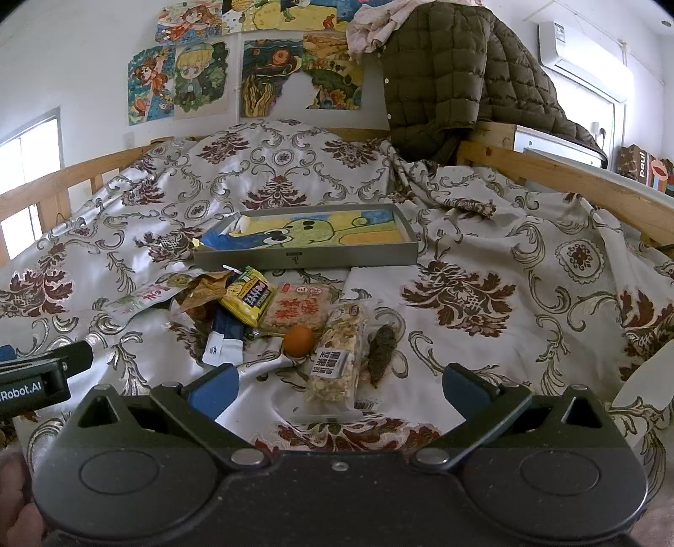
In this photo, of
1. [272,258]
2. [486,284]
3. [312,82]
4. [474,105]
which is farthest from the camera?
[312,82]

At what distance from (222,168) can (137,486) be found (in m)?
0.888

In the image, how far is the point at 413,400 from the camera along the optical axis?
0.261 meters

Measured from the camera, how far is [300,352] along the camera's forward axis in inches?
12.51

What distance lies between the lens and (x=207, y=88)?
1.077 meters

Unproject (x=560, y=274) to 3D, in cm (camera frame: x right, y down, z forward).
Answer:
(29.1, -2.0, 34.3)

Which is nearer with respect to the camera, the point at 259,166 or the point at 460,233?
the point at 460,233

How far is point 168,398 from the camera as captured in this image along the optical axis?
7.4cm

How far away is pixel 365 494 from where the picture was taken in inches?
1.79

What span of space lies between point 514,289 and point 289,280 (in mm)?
324

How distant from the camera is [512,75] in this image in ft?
2.401

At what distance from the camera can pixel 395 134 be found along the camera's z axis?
1.017m

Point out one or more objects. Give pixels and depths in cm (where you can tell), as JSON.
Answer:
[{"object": "pink rice-cracker pack", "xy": [297, 311], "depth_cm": 36.4}, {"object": "white-green pouch", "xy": [139, 296], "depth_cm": 34.5}, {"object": "green quilted jacket", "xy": [455, 80], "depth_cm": 71.2}, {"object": "clear cereal bar pack", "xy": [337, 357]}, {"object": "yellow packet", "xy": [249, 296], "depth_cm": 37.0}, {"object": "shallow grey tray", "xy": [307, 257], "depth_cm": 45.9}]

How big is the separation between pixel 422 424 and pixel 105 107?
1.735m

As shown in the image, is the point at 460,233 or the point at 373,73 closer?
the point at 460,233

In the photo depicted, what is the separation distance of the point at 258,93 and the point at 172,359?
4.151 ft

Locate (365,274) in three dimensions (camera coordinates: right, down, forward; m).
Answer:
(0.034, -0.022, 0.450)

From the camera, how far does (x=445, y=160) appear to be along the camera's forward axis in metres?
0.877
